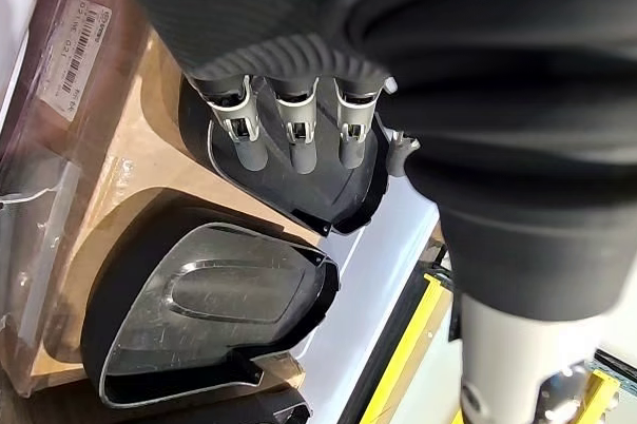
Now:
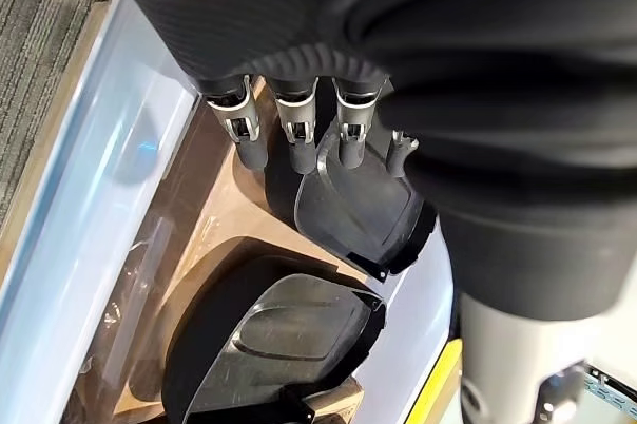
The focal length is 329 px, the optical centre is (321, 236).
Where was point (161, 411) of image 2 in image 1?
[84, 373]
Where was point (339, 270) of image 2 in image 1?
[285, 230]
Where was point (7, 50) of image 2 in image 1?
out of view
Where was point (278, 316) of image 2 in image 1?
[217, 277]
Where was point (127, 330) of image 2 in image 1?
[39, 285]
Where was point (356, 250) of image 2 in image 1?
[302, 207]
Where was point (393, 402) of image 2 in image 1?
[351, 362]
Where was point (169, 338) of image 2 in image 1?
[86, 292]
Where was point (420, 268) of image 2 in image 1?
[376, 229]
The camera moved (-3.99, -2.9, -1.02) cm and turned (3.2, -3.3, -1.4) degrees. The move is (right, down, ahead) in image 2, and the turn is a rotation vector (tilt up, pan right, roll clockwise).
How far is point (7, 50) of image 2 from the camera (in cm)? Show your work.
Same point in image 1: out of view, so can't triangulate
Estimated depth ≈ 62.6 cm
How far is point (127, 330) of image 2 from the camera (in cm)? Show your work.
Same point in image 1: (39, 285)
Lens distortion: small
Without the rotation = (39, 285) rotated by (-3.2, 3.3, 1.4) degrees = (67, 295)
Disparity in x = 67 - 127 = -60 px
Pixels from centre = 67 - 321 = -254 px
Depth = (focal length × move right - pixels from centre × move ahead) / disparity = (329 × (-3.99) - (-254) × (-1.02)) / (-60) = (-1312.71 - 259.08) / (-60) = -1571.79 / (-60) = 26.2 cm
